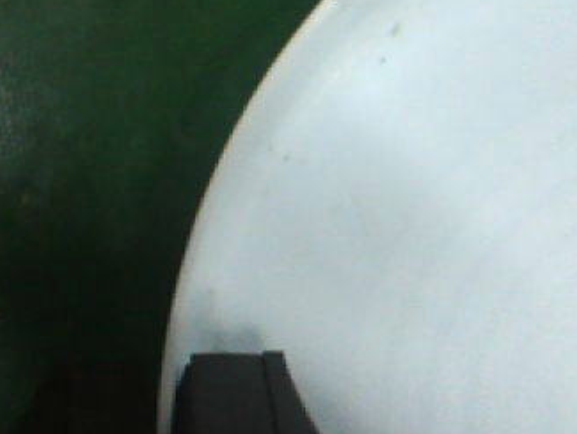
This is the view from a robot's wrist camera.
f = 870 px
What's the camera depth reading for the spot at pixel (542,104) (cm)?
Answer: The camera is 14.0 centimetres from the spot at pixel (542,104).
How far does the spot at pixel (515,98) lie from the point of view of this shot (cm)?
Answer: Roughly 13.8 centimetres.
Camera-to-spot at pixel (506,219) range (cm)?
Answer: 14.1 centimetres, roughly.
